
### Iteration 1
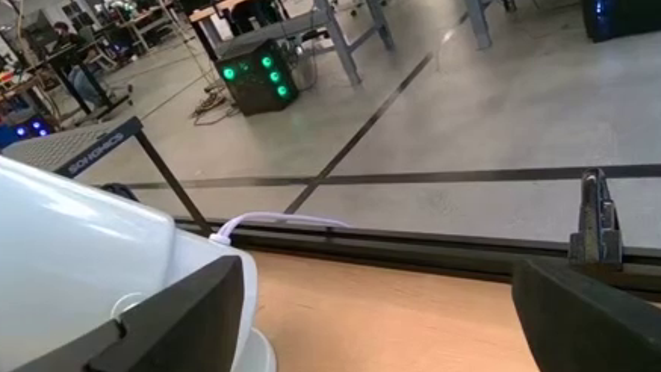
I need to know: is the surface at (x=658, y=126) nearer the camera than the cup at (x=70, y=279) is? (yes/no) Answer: no
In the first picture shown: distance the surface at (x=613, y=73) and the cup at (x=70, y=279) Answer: 2.36 m

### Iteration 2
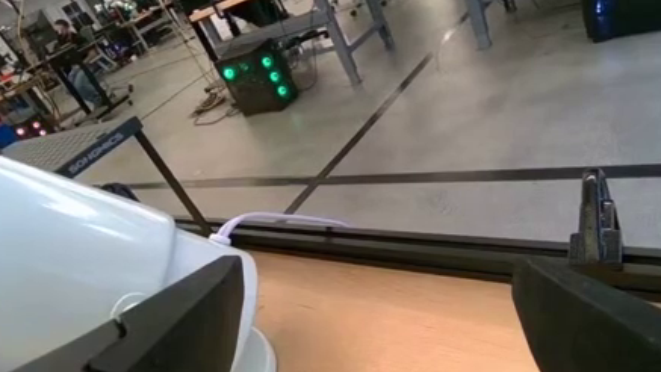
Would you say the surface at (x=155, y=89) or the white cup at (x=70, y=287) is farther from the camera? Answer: the surface at (x=155, y=89)
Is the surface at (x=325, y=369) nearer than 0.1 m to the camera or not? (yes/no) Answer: no
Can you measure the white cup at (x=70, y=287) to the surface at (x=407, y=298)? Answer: 0.20 m
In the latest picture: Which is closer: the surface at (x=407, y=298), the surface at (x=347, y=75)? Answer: the surface at (x=407, y=298)
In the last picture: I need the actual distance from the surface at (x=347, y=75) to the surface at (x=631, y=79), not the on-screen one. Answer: 1.85 m

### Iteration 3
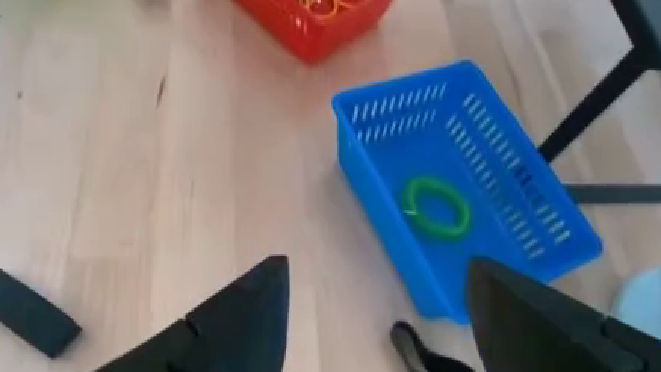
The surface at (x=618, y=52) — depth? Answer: 0.47 m
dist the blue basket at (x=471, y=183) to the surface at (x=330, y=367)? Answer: 0.17 m
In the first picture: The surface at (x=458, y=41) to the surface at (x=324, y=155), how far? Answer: 1.31 m

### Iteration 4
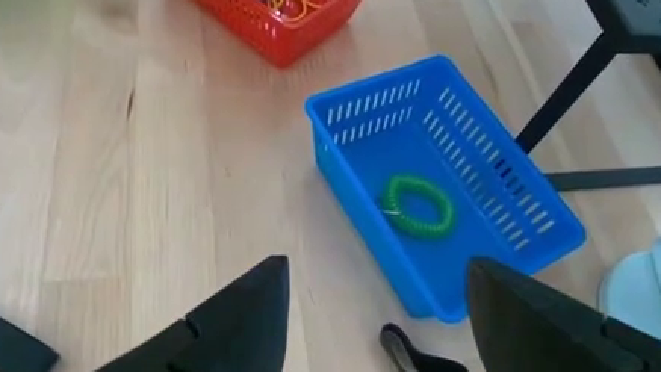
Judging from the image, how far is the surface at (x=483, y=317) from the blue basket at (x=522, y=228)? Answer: 0.24 m
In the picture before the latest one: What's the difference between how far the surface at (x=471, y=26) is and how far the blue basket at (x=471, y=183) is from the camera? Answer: 0.09 m
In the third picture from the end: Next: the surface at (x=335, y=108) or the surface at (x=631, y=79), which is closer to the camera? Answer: the surface at (x=631, y=79)

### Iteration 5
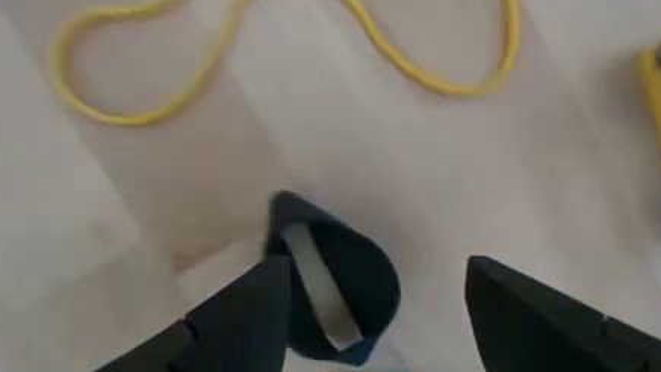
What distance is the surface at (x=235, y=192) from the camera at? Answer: 0.15 m

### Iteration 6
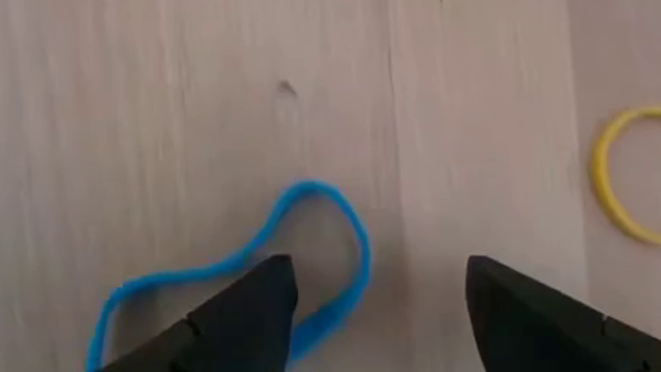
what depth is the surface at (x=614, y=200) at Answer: 0.12 m
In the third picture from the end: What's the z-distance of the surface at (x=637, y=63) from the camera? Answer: 0.47 m
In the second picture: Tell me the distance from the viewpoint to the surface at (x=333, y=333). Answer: 0.33 m
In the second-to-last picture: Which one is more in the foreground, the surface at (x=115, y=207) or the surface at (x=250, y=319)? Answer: the surface at (x=250, y=319)
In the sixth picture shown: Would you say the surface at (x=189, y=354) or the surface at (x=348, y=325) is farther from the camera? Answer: the surface at (x=348, y=325)
